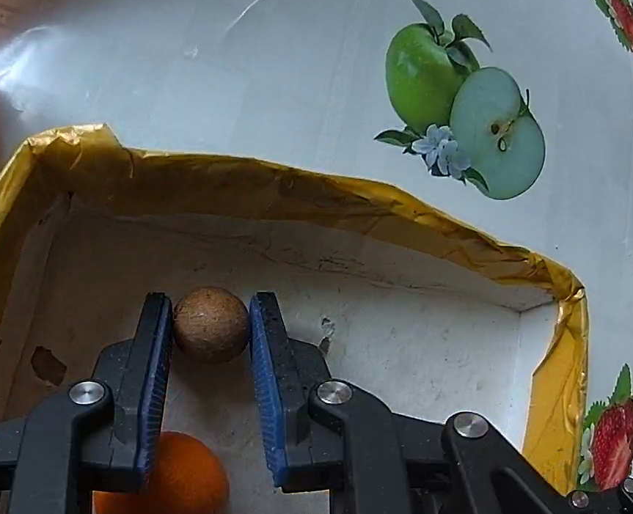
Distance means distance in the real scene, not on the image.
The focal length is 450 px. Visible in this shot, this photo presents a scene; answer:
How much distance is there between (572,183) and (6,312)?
240mm

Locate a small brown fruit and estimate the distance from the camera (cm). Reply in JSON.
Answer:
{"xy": [211, 323], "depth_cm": 11.2}

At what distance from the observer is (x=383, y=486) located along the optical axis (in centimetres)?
6.4

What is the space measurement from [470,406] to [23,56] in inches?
8.48

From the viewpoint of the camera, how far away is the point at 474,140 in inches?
7.25

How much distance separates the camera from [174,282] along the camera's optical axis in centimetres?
13.1

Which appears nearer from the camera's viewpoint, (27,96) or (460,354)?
(27,96)

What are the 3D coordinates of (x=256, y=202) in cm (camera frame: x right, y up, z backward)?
(-1.6, 1.4, -11.6)

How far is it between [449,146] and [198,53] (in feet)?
0.354

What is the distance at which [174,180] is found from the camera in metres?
0.103

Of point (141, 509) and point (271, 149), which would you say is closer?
point (141, 509)

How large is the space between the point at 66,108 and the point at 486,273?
15.7 centimetres

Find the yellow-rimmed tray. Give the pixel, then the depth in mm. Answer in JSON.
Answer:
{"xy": [305, 197], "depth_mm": 116}

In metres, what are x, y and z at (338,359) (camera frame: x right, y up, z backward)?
(0.008, -0.034, -0.146)

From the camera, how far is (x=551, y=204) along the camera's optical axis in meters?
0.196

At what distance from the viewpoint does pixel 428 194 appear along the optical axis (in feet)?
0.571

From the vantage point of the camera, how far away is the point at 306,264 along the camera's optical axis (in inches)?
5.72

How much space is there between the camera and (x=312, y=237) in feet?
0.440

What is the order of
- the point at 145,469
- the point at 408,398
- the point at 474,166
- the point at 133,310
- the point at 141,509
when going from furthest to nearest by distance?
the point at 474,166 > the point at 408,398 > the point at 133,310 > the point at 141,509 > the point at 145,469

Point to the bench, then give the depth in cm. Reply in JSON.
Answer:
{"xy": [232, 3], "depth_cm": 15.4}
